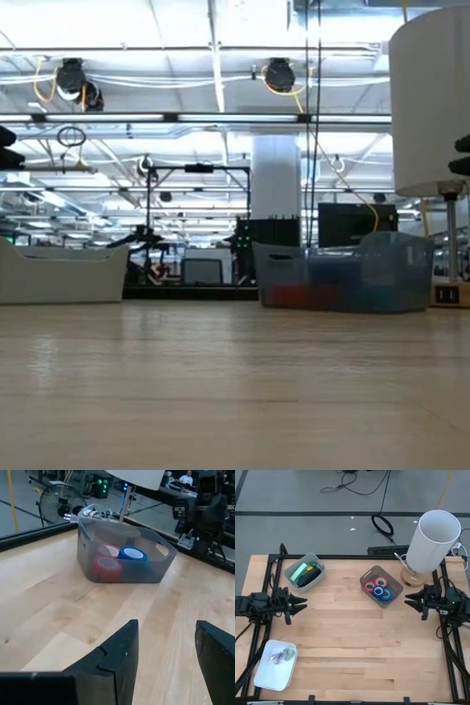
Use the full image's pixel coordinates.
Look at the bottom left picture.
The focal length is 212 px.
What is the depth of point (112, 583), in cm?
42.8
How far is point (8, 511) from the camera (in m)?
2.734
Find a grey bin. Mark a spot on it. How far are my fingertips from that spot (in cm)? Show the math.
Where the fingertips would meet: pixel (165, 626), depth ~ 11.0 cm
Grey bin: pixel (154, 568), depth ~ 45.6 cm
Ahead = object depth - fingertip depth = 45.6 - 11.0 = 34.6 cm
Right of the fingertips ~ 0.8 cm
Down from the fingertips ~ -6.5 cm
Straight-line distance = sqrt(ahead**2 + right**2 + down**2) = sqrt(34.6**2 + 0.8**2 + (-6.5)**2) = 35.2 cm
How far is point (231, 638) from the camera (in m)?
0.083
